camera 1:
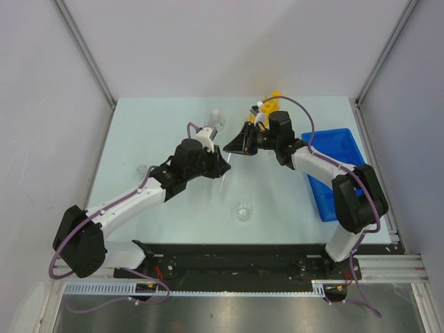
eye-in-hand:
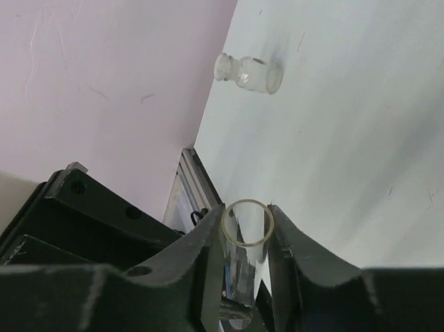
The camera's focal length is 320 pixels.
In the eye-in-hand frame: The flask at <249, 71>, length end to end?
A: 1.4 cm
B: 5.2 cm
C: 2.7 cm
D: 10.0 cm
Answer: D
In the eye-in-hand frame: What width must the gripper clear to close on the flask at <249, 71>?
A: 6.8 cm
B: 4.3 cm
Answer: B
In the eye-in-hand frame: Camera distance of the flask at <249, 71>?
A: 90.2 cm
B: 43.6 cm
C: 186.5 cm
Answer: B
